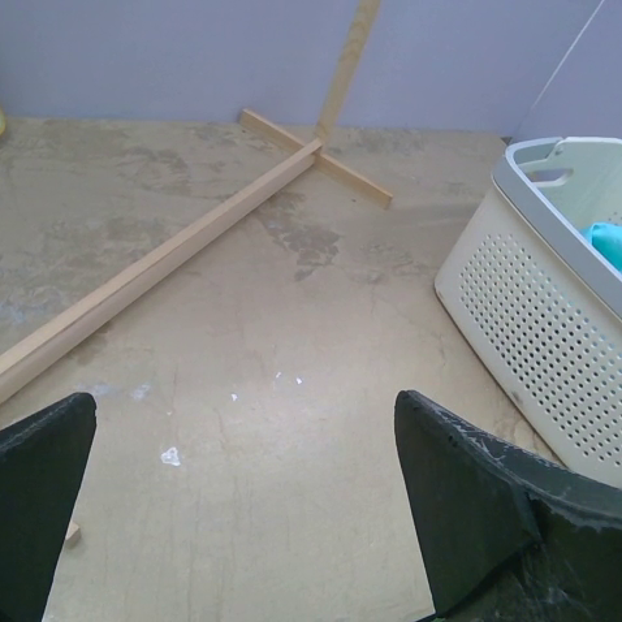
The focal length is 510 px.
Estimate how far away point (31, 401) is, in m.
0.436
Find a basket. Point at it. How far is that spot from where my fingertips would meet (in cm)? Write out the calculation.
Where the fingertips would meet: at (243, 402), depth ≈ 14.8 cm
Basket: at (582, 351), depth ≈ 46.6 cm
Forward = object depth - fingertip depth = 46.6 - 14.8 = 31.8 cm
Right of the fingertips ≈ 29.7 cm
Down from the fingertips ≈ 0.8 cm
Straight-line distance = √(forward² + right² + down²) = √(31.8² + 29.7² + 0.8²) = 43.5 cm
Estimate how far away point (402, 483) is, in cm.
47.2
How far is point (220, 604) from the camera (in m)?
0.374
